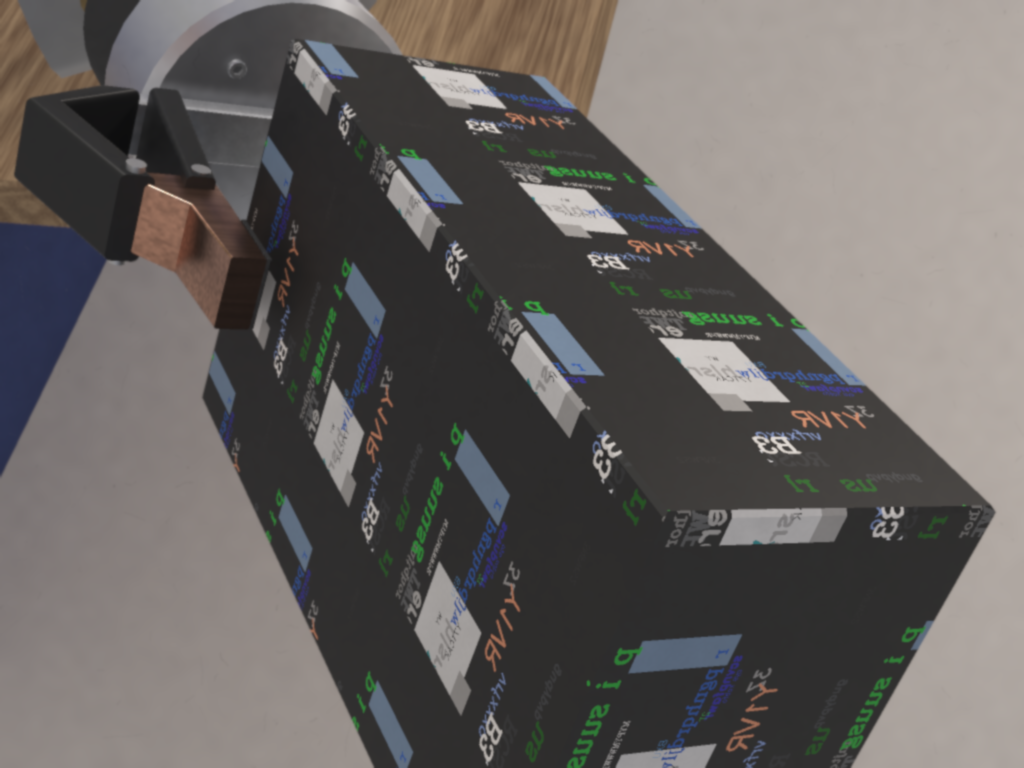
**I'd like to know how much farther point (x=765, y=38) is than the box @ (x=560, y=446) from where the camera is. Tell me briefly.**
Something like 155.2 cm.

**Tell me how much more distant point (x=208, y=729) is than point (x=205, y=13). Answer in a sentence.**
The gap is 95.0 cm.

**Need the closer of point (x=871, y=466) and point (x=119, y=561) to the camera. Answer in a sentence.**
Point (x=871, y=466) is closer.

